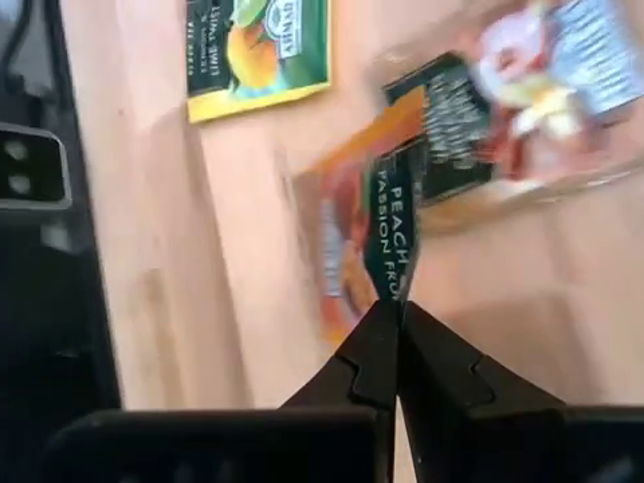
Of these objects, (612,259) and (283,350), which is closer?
(612,259)

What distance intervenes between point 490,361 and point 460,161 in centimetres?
7.0

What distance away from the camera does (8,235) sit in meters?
0.254

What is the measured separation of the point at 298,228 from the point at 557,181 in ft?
0.297

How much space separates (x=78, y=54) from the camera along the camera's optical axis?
262 millimetres

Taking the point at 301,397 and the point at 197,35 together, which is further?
the point at 197,35

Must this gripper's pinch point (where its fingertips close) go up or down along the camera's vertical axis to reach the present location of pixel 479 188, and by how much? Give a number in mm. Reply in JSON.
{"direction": "up", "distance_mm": 34}

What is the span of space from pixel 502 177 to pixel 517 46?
0.036 m

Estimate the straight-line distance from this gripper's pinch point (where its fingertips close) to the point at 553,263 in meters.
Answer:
0.045

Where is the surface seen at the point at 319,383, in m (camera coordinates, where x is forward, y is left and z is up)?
(0.065, 0.000, -0.021)

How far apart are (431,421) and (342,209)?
8.1 cm

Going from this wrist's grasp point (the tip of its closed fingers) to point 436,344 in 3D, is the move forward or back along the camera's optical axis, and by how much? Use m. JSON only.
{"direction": "back", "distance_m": 0.031}

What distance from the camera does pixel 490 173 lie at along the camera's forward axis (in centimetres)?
11.9

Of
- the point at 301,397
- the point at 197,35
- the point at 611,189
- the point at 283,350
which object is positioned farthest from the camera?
the point at 197,35

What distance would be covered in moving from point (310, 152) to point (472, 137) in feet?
0.204

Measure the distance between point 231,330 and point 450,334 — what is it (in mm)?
124

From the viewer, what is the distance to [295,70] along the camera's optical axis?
0.164m

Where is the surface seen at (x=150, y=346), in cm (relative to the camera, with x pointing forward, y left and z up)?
(22.1, 8.3, -5.2)

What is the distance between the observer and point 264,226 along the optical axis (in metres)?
0.176

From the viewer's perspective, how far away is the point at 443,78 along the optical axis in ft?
0.417

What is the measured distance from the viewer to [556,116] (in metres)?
0.109

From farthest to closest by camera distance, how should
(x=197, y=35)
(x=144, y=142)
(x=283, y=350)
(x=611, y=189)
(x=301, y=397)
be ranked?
(x=144, y=142) > (x=197, y=35) > (x=283, y=350) > (x=611, y=189) > (x=301, y=397)

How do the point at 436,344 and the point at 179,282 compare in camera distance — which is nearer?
the point at 436,344

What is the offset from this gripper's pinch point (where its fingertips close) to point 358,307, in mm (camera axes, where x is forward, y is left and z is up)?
(24, 8, -1)

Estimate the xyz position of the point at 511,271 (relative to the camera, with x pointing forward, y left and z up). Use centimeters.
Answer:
(12.0, -5.4, -0.9)

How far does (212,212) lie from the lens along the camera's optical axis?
0.638 feet

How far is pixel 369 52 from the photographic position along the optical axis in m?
0.148
